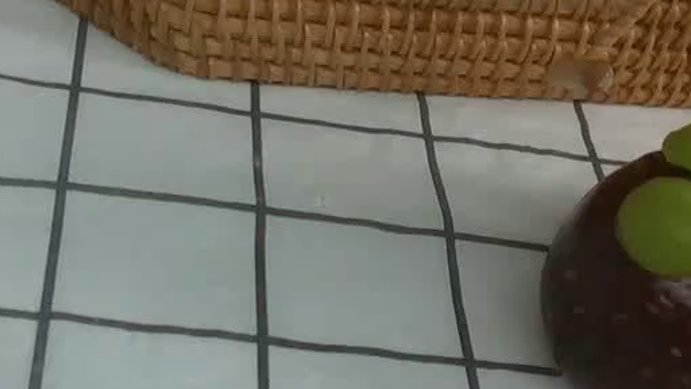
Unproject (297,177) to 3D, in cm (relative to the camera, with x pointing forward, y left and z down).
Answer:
(31.7, 1.2, -0.4)

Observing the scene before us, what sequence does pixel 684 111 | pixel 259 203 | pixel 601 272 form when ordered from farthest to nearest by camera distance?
1. pixel 684 111
2. pixel 259 203
3. pixel 601 272

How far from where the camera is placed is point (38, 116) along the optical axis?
30.9 cm

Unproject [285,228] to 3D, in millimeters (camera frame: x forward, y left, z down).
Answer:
(302, 15, 9)

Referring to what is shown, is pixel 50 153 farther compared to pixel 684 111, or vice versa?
pixel 684 111

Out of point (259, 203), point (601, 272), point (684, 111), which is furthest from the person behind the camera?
point (684, 111)

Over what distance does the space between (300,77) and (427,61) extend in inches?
1.41

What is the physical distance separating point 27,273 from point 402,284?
90 millimetres

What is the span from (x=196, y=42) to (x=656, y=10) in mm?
128

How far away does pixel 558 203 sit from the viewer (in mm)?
337

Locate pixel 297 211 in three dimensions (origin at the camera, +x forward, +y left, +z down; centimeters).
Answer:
(30.8, 1.2, 0.4)

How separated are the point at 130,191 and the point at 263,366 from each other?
0.197 ft

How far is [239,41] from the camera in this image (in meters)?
0.327

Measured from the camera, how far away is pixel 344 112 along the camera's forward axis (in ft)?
1.121

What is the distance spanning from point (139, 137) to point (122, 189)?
2.1 cm

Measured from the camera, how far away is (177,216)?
29.5 cm

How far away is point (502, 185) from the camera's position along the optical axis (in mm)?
336

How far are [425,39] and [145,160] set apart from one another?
0.086m

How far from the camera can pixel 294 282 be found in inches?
11.41

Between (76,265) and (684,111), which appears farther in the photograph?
(684,111)

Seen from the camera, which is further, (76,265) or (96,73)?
(96,73)

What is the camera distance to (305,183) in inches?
12.45

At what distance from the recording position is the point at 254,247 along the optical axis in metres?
0.294
